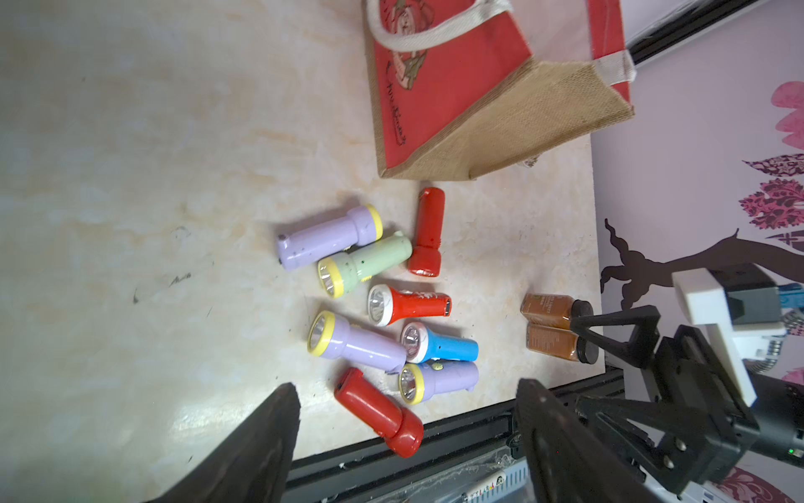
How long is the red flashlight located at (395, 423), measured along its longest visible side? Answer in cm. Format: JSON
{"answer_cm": 12.5}

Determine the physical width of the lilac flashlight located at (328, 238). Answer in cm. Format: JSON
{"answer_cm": 3.4}

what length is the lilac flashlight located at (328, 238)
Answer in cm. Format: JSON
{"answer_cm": 12.0}

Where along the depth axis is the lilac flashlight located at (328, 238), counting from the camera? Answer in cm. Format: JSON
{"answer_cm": 31.9}

